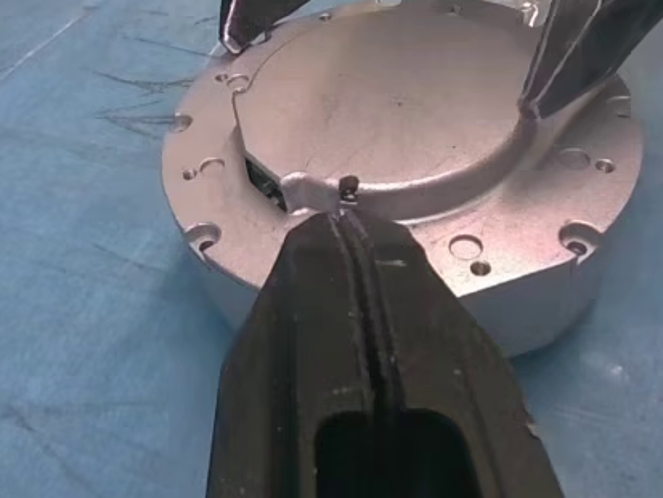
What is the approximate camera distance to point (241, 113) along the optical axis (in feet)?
0.431

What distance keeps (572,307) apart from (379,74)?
0.060m

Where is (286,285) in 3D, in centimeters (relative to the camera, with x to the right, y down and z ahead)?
(-0.5, 0.4, 7.4)

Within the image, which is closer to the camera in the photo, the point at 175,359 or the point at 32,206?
the point at 175,359

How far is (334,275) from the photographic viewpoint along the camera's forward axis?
0.242 feet

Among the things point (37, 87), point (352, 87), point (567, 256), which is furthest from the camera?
point (37, 87)

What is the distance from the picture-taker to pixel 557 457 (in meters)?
0.121

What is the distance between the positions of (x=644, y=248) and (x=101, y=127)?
15.4cm

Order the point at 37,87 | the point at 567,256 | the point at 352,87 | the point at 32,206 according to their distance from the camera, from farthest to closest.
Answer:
the point at 37,87 → the point at 32,206 → the point at 352,87 → the point at 567,256

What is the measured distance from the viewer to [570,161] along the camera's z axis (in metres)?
0.121

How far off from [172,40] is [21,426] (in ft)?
0.502

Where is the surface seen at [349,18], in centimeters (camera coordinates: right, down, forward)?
(0.4, -5.5, 14.8)

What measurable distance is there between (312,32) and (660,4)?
0.073 meters

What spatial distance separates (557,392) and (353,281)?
0.073 metres

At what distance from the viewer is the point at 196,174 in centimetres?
13.0

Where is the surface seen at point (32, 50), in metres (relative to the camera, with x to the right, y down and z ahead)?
(-0.115, -0.077, 0.230)

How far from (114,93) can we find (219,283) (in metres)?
0.117

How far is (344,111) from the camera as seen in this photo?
0.418 feet

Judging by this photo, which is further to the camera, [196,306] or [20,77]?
[20,77]

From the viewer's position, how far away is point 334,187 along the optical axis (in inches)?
4.54

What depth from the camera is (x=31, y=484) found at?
11.9cm

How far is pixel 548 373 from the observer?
131 millimetres
